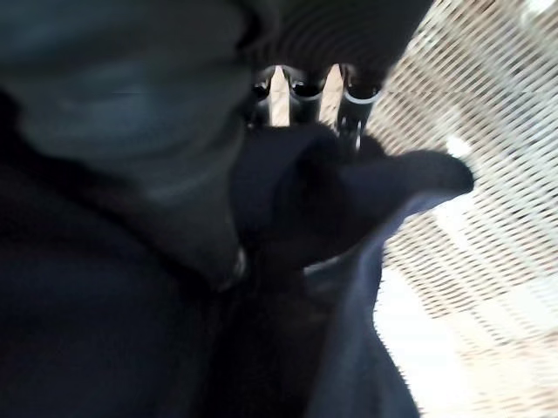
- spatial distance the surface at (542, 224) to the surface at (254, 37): 22 cm
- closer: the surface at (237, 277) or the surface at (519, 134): the surface at (237, 277)
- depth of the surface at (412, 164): 9 cm
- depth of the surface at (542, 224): 18 cm
